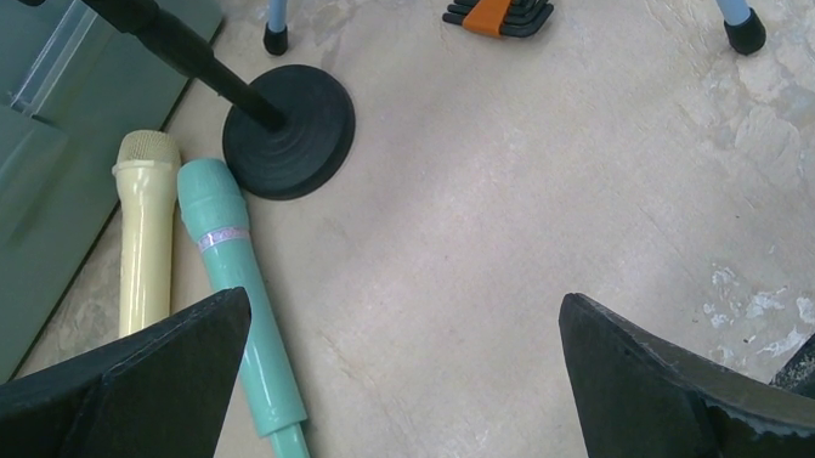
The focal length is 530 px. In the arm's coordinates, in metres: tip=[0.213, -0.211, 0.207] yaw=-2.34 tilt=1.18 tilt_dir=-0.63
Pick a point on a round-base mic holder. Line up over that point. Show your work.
Round-base mic holder: at (288, 147)
Spot straight below the gripper: (509, 348)
Offset right in the image: about -0.155 m
Offset up in the image: about 0.145 m
Image right, in the arm's axes = (cos(yaw), sin(yaw)) = (cos(-2.34), sin(-2.34)) = (-0.696, -0.718)
Image up, in the arm's axes = (-sin(yaw), cos(yaw)) = (0.718, -0.696)
Move = offset right * image right + offset up * image up = -0.155 * (-0.696, -0.718) + 0.145 * (0.718, -0.696) = (0.212, 0.010) m
Target = tip + move = (0.213, -0.211) + (0.212, 0.010) = (0.425, -0.201) m
Distance to move = sqrt(0.212^2 + 0.010^2) = 0.212 m
Lined up to begin with (within 0.02 m)? 0.212 >= 0.02, so no
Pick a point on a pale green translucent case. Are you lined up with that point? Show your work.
Pale green translucent case: at (5, 164)
Spot straight below the gripper: (509, 348)
Offset right in the image: about -0.297 m
Offset up in the image: about 0.107 m
Image right, in the arm's axes = (cos(yaw), sin(yaw)) = (cos(-2.34), sin(-2.34)) = (-0.696, -0.718)
Image up, in the arm's axes = (-sin(yaw), cos(yaw)) = (0.718, -0.696)
Move = offset right * image right + offset up * image up = -0.297 * (-0.696, -0.718) + 0.107 * (0.718, -0.696) = (0.284, 0.139) m
Target = tip + move = (0.213, -0.211) + (0.284, 0.139) = (0.497, -0.072) m
Distance to move = sqrt(0.284^2 + 0.139^2) = 0.316 m
Lined up (within 0.02 m)? 0.316 >= 0.02, so no
